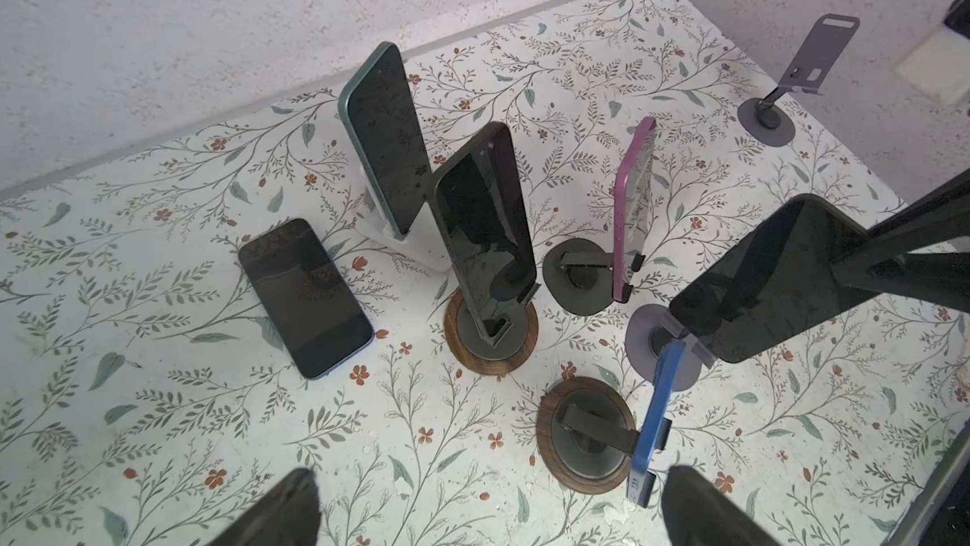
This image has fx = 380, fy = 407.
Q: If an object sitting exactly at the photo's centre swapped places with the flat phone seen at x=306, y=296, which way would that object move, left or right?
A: Left.
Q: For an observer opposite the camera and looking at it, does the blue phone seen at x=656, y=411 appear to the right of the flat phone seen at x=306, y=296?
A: No.
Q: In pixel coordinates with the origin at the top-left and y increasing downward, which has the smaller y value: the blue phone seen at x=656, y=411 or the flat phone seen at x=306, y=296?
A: The flat phone.
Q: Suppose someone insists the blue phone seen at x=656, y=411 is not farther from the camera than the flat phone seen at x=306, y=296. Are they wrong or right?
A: Right.
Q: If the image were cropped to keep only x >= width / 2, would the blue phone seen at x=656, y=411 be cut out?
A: No.
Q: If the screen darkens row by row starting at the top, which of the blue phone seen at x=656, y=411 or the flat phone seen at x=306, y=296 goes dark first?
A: The flat phone.
